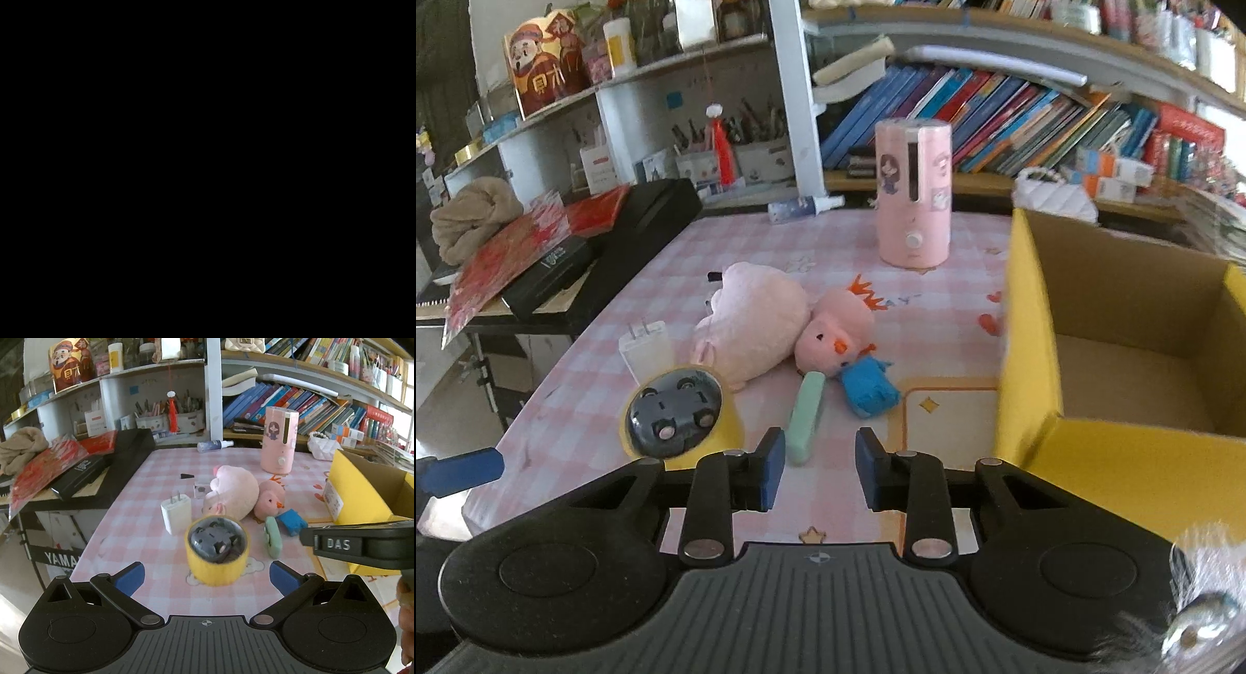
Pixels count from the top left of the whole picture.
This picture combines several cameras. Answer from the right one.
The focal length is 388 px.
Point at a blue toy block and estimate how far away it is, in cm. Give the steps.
Location: (869, 391)
Edge pixels: (859, 357), (879, 414)
Apparent size = √((879 − 859)² + (414 − 357)²) = 60 px
Real size ≈ 4.5 cm
Depth = focal length × real size / apparent size = 388 × 4.5 / 60 = 29.1 cm
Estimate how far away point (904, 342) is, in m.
0.337
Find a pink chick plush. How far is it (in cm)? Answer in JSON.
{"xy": [834, 332], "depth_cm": 29.4}
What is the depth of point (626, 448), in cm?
22.6
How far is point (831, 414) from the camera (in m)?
0.287
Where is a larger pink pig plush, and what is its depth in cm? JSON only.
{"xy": [753, 322], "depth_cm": 29.0}
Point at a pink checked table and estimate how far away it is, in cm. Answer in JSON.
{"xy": [659, 270], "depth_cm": 51.2}
